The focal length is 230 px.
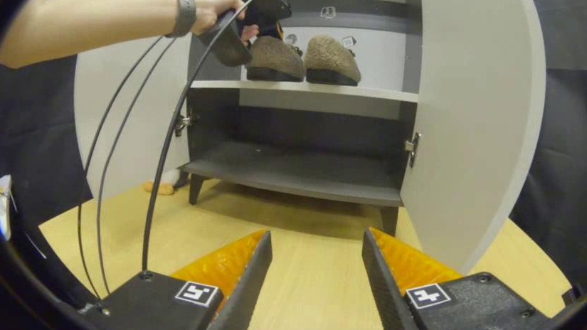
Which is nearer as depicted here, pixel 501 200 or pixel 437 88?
pixel 501 200

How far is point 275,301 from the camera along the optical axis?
279mm

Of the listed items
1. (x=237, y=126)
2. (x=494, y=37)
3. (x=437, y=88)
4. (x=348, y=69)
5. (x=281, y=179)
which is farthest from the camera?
(x=237, y=126)

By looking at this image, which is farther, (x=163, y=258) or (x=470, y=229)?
(x=163, y=258)

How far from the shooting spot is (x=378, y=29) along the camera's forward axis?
49.0 centimetres

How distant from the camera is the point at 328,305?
10.70 inches

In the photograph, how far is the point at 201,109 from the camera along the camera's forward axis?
0.504 metres

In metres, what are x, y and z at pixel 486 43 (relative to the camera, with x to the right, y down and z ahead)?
(0.154, -0.110, 0.108)

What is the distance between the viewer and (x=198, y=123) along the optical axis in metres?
0.509

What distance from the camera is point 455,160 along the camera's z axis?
17.9cm

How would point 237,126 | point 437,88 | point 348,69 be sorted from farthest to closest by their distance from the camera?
point 237,126
point 348,69
point 437,88

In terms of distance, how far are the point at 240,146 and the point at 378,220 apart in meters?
0.424

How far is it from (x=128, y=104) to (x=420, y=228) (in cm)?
48.9

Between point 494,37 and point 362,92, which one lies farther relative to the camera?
point 362,92

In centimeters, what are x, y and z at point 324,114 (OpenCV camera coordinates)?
(8.6, -16.1, 62.9)

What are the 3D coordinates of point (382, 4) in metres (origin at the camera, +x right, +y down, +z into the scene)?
(0.238, -0.509, 0.452)

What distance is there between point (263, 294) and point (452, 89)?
39.4 centimetres

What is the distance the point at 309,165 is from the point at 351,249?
22.5 centimetres

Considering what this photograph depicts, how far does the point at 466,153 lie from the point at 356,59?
0.500m

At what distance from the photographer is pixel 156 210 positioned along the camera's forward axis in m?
0.477

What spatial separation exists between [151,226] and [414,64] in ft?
2.278

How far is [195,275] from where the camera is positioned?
0.092 m

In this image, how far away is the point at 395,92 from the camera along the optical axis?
1.021ft
